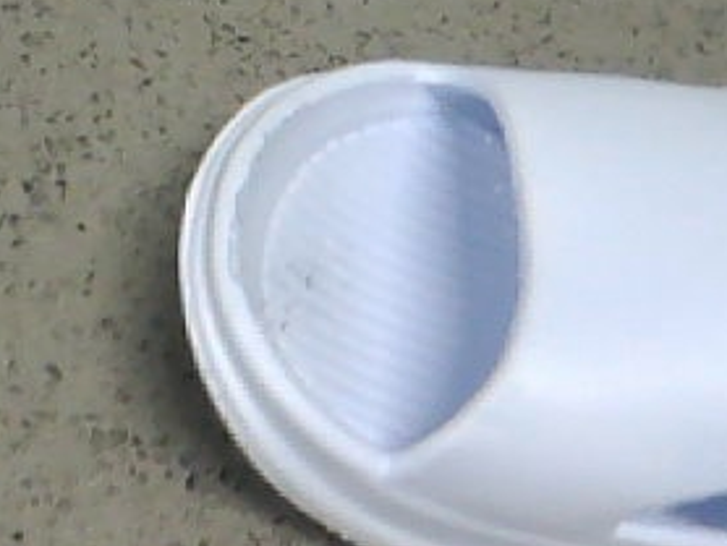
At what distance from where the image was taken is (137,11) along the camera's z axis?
0.25 m

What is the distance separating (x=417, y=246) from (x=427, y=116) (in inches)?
1.06

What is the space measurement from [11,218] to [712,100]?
122 mm

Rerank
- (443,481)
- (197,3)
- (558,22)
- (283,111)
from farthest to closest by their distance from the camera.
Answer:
1. (558,22)
2. (197,3)
3. (283,111)
4. (443,481)

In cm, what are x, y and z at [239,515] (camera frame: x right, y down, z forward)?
(-2.0, 3.9, 20.6)

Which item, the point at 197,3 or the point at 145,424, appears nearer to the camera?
the point at 145,424

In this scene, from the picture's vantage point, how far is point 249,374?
18.5cm

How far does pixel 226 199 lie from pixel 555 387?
0.06m

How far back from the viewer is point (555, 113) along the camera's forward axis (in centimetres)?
21.9

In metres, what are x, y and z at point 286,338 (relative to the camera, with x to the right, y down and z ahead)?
(-0.012, 0.010, 0.194)

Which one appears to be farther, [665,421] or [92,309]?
[92,309]

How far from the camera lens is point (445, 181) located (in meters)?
0.23

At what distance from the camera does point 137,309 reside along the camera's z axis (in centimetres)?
21.8

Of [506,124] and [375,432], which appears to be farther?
[506,124]

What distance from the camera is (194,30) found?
255 millimetres

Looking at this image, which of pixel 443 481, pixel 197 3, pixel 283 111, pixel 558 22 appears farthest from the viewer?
pixel 558 22

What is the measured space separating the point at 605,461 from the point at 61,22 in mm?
130

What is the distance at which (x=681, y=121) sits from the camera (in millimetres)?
224

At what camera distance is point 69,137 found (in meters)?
0.23

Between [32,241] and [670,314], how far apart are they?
0.343 ft

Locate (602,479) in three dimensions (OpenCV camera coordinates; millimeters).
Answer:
(35, 30, 192)

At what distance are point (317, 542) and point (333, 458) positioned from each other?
0.03m

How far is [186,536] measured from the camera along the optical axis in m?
0.20
